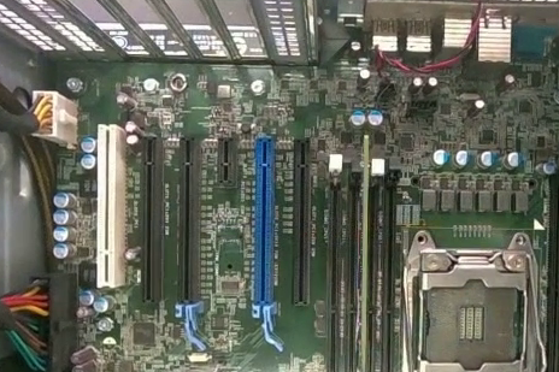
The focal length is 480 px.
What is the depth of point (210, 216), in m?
0.264
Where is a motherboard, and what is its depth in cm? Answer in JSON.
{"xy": [283, 234], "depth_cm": 26.5}
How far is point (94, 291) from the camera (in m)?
0.259
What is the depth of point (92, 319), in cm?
26.2
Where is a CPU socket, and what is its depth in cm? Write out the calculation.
Pixel: (472, 342)
Endpoints: (404, 322), (537, 322)
Apparent span = 537 - 404 = 133 px
Real span ~ 7.7 cm
Depth = focal length * real span / apparent span = 480 * 7.7 / 133 = 27.8 cm
